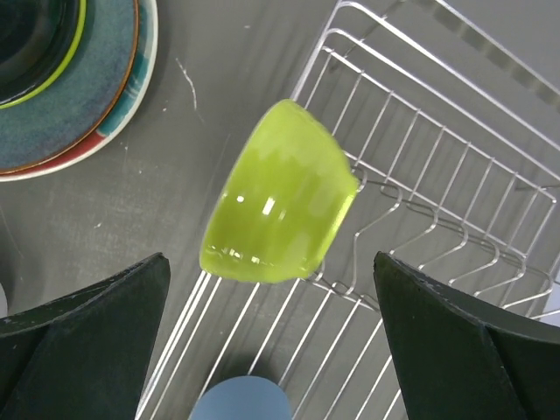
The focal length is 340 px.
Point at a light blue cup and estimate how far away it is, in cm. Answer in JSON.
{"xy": [243, 397], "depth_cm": 26.9}
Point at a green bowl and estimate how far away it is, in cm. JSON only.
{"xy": [290, 190], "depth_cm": 15.0}
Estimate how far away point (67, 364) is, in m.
0.075
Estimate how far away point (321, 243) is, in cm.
16.0
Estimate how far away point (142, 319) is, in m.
0.116
